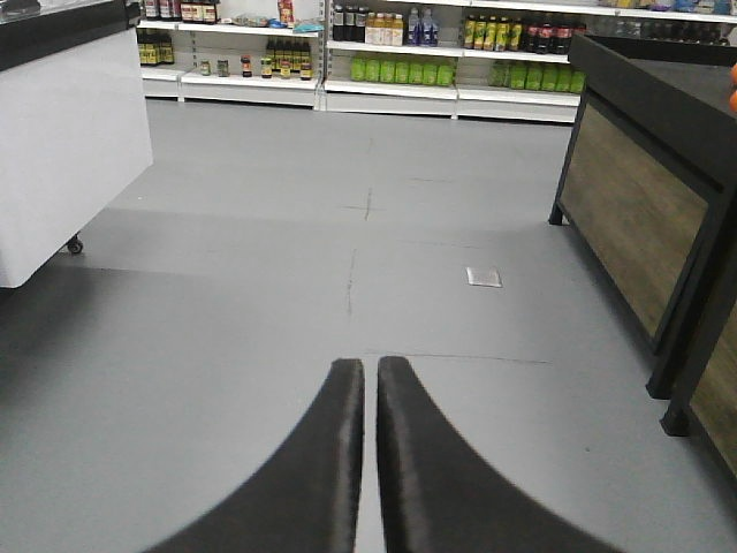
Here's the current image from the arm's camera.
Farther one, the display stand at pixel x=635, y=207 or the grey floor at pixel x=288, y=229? I think the grey floor.
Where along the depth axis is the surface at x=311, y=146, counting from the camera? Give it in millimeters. Depth: 3219 mm.
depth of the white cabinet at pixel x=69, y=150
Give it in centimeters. Around 140.4 cm.
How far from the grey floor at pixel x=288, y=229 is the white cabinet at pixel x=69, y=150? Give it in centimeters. They're about 98.9 cm apart.
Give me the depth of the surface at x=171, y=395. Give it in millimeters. It's about 1446 mm away.
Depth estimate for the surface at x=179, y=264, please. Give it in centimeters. About 201.1 cm.
